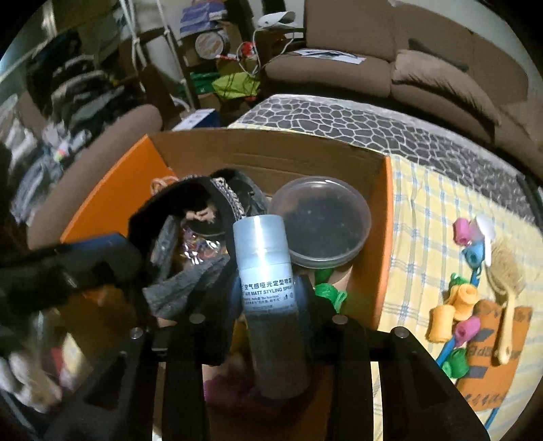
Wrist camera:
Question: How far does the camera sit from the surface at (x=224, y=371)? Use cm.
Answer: 14.4 centimeters

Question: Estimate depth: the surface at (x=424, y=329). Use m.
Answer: 0.140 meters

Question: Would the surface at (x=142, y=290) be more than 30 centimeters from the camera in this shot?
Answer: no

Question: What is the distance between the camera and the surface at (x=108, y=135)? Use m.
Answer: 0.530 meters

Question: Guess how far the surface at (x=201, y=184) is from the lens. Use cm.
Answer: 17.2 centimeters

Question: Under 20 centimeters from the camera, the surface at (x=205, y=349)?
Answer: yes

